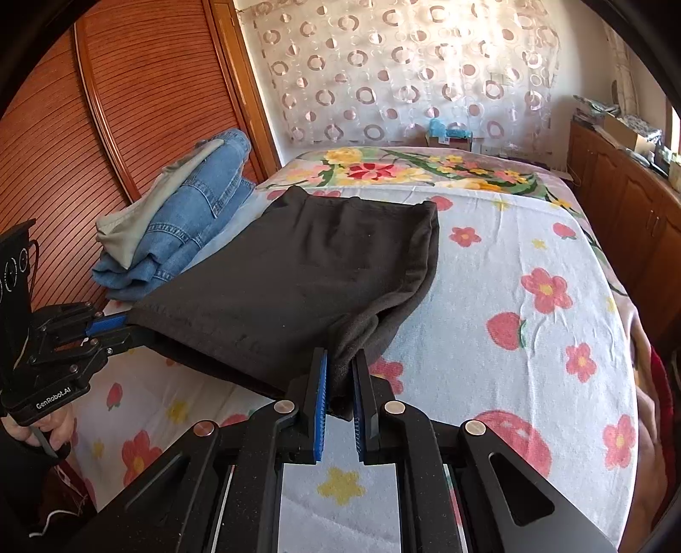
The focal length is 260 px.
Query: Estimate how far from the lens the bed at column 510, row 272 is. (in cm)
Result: 21.1 centimetres
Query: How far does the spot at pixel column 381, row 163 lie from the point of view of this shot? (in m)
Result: 1.165 metres
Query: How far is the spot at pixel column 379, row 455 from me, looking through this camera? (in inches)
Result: 2.7 inches
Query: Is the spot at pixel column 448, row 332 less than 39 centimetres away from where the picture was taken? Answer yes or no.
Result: yes
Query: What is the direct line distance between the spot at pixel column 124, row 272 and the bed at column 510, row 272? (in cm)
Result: 44.1 centimetres
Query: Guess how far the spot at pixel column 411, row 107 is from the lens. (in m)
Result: 1.519 metres
